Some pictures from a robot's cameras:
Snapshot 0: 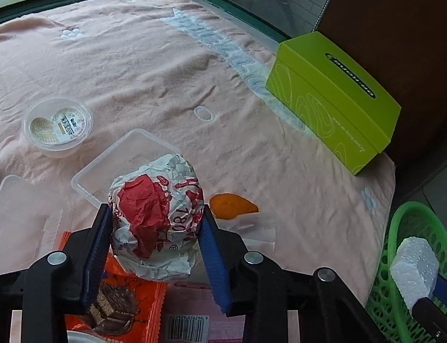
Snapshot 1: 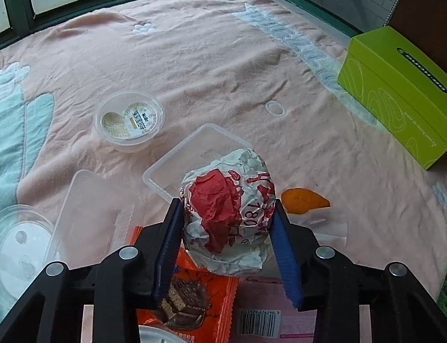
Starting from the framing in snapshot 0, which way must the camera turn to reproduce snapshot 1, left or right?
left
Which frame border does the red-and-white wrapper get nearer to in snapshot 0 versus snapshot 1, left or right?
left
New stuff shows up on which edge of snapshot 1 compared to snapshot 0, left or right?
left
